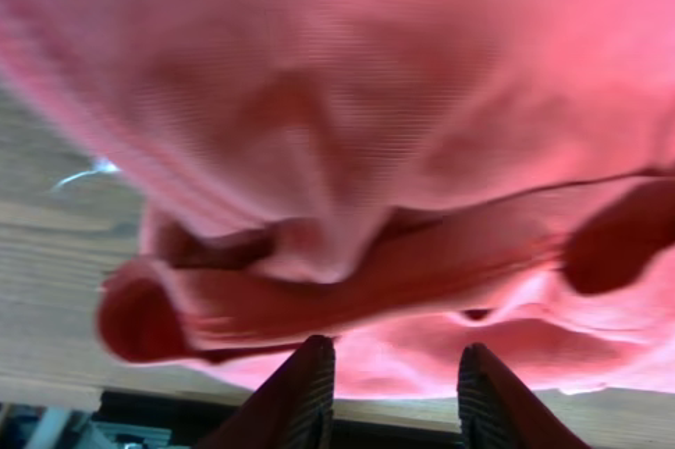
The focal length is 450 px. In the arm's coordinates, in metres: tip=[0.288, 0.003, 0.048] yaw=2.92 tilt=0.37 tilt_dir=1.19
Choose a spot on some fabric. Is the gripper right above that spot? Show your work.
Fabric: pixel (489, 145)
Spot straight below the gripper: (401, 267)
Offset right in the image ≈ 0.019 m
Offset up in the image ≈ 0.026 m
Image right, in the arm's axes = (cos(yaw), sin(yaw)) = (cos(2.92), sin(2.92)) = (-0.976, 0.220)
Image up, in the arm's axes = (-sin(yaw), cos(yaw)) = (-0.220, -0.976)
Move = offset right · image right + offset up · image up = 0.019 · (-0.976, 0.220) + 0.026 · (-0.220, -0.976) = (-0.024, -0.021) m
Target = tip + move = (0.288, 0.003) + (-0.024, -0.021) = (0.264, -0.018) m
Distance to move = √((-0.024)² + (-0.021)²) = 0.032 m
Lined up (within 0.02 m)? 0.032 ≥ 0.02, so no
